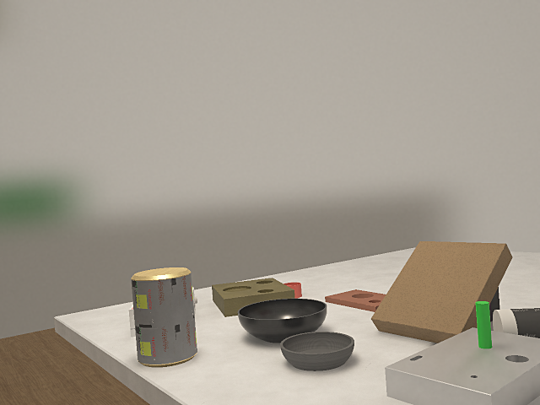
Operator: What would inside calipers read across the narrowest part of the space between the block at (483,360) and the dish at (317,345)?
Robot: Roughly 8cm.
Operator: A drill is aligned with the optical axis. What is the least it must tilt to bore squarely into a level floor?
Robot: Roughly 89 degrees.
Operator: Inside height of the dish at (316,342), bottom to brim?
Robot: Roughly 2cm.
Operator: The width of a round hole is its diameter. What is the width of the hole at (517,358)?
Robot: Roughly 2cm.
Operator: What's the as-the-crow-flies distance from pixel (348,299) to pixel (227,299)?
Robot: Roughly 20cm.
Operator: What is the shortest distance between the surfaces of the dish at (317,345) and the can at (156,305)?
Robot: Roughly 11cm.
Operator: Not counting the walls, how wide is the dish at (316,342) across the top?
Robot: Roughly 8cm.
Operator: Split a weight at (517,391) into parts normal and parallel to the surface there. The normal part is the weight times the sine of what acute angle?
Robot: Roughly 0 degrees.
